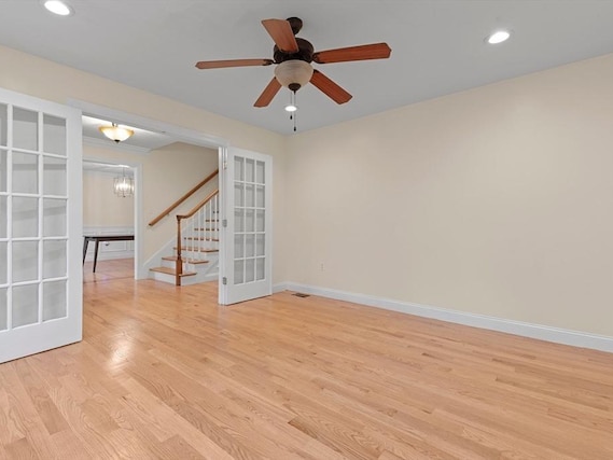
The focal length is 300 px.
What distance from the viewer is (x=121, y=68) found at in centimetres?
265

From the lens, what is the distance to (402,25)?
83.3 inches

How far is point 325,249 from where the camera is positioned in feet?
14.5

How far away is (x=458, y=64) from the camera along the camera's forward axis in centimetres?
265

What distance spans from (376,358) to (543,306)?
1753 millimetres

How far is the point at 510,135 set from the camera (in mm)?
2984

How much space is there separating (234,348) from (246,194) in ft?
7.56

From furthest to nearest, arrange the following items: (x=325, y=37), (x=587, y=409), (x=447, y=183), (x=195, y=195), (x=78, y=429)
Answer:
(x=195, y=195) → (x=447, y=183) → (x=325, y=37) → (x=587, y=409) → (x=78, y=429)

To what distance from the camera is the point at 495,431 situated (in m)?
1.56

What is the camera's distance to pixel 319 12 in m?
1.95

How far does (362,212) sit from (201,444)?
125 inches

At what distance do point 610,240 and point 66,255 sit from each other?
15.4 ft

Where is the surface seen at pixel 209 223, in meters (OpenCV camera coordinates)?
(-2.11, -0.14, 6.34)

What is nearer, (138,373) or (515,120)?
(138,373)

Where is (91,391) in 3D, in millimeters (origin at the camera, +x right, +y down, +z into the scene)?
(-1354, 1014, 1821)

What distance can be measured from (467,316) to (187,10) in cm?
369

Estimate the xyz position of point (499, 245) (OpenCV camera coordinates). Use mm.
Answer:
(1952, 154, 3052)

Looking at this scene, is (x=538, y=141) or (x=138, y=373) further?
(x=538, y=141)

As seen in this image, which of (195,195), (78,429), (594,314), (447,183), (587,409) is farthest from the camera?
(195,195)

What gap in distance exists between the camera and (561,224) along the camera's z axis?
2757 millimetres

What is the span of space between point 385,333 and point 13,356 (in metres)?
3.13

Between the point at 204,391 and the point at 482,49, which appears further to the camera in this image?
the point at 482,49

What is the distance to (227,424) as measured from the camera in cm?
155
